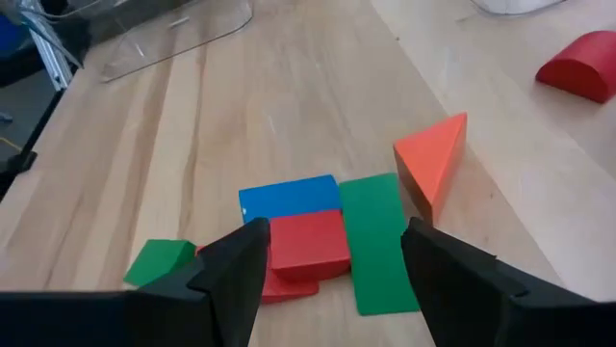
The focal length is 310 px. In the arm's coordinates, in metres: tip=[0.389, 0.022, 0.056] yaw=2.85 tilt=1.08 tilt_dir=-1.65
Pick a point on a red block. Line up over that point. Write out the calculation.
Red block: at (306, 242)
Where the gripper would land: (372, 280)
Error right in the image ≈ -0.028 m
Error up in the image ≈ 0.018 m
Image right, in the arm's axes = (cos(yaw), sin(yaw)) = (cos(2.85), sin(2.85)) = (-0.958, 0.287)
Image up, in the arm's axes = (-sin(yaw), cos(yaw)) = (-0.287, -0.958)
Move = error right × image right + error up × image up = -0.028 × (-0.958, 0.287) + 0.018 × (-0.287, -0.958) = (0.022, -0.025) m
Goal = tip + move = (0.389, 0.022) + (0.022, -0.025) = (0.411, -0.003) m
Length of the move = √(0.022² + (-0.025)²) = 0.033 m
Lined up before the move (within 0.02 m)? 0.033 ≥ 0.02, so no
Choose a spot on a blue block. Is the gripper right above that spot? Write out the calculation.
Blue block: at (290, 197)
Where the gripper would land: (372, 280)
Error right in the image ≈ -0.041 m
Error up in the image ≈ 0.052 m
Image right, in the arm's axes = (cos(yaw), sin(yaw)) = (cos(2.85), sin(2.85)) = (-0.958, 0.287)
Image up, in the arm's axes = (-sin(yaw), cos(yaw)) = (-0.287, -0.958)
Move = error right × image right + error up × image up = -0.041 × (-0.958, 0.287) + 0.052 × (-0.287, -0.958) = (0.024, -0.062) m
Goal = tip + move = (0.389, 0.022) + (0.024, -0.062) = (0.413, -0.040) m
Length of the move = √(0.024² + (-0.062)²) = 0.066 m
Lined up (within 0.02 m)? 0.066 ≥ 0.02, so no
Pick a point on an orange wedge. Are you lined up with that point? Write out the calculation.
Orange wedge: at (433, 159)
Where the gripper would land: (372, 280)
Error right in the image ≈ 0.040 m
Error up in the image ≈ 0.048 m
Image right, in the arm's axes = (cos(yaw), sin(yaw)) = (cos(2.85), sin(2.85)) = (-0.958, 0.287)
Image up, in the arm's axes = (-sin(yaw), cos(yaw)) = (-0.287, -0.958)
Move = error right × image right + error up × image up = 0.040 × (-0.958, 0.287) + 0.048 × (-0.287, -0.958) = (-0.052, -0.035) m
Goal = tip + move = (0.389, 0.022) + (-0.052, -0.035) = (0.337, -0.013) m
Length of the move = √((-0.052)² + (-0.035)²) = 0.063 m
Lined up (within 0.02 m)? 0.063 ≥ 0.02, so no
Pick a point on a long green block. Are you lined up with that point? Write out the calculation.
Long green block: at (377, 242)
Where the gripper would land: (372, 280)
Error right in the image ≈ 0.006 m
Error up in the image ≈ 0.016 m
Image right, in the arm's axes = (cos(yaw), sin(yaw)) = (cos(2.85), sin(2.85)) = (-0.958, 0.287)
Image up, in the arm's axes = (-sin(yaw), cos(yaw)) = (-0.287, -0.958)
Move = error right × image right + error up × image up = 0.006 × (-0.958, 0.287) + 0.016 × (-0.287, -0.958) = (-0.010, -0.014) m
Goal = tip + move = (0.389, 0.022) + (-0.010, -0.014) = (0.379, 0.008) m
Length of the move = √((-0.010)² + (-0.014)²) = 0.017 m
Lined up (within 0.02 m)? 0.017 < 0.02, so yes
